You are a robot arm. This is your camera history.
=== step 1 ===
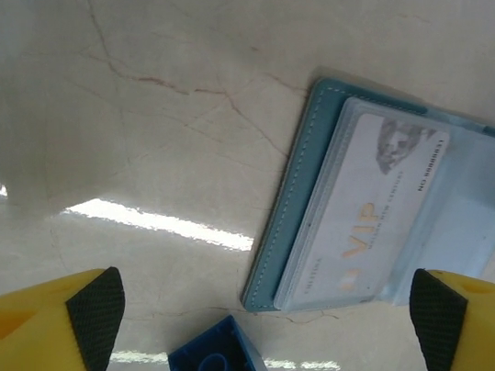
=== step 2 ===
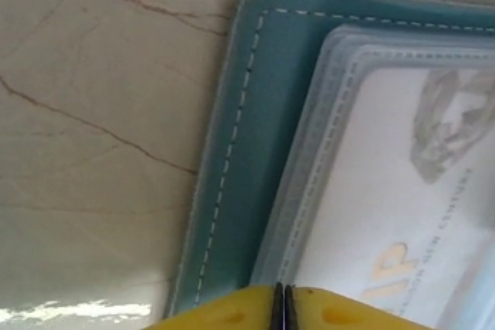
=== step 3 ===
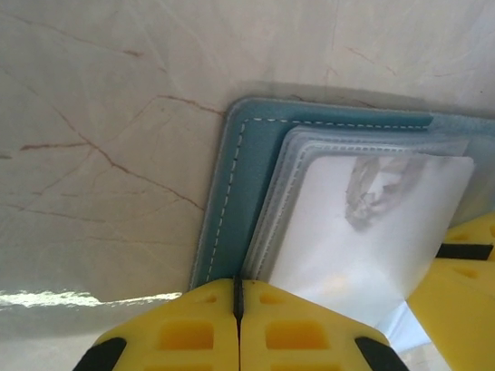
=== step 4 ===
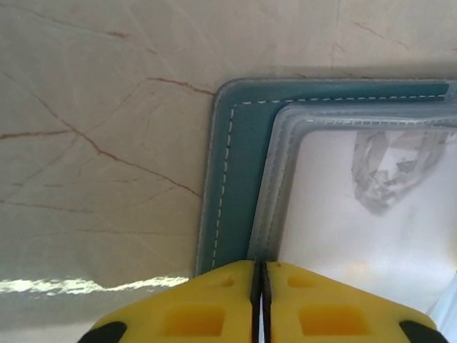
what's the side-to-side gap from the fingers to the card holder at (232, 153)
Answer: Left 0.6 centimeters.
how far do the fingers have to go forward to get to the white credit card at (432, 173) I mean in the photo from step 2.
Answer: 1.7 centimeters.
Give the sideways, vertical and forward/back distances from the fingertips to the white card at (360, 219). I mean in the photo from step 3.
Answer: Right 3.1 centimeters / up 1.9 centimeters / forward 0.8 centimeters.
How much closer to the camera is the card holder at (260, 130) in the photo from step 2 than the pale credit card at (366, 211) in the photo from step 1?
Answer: 6.5 centimeters.
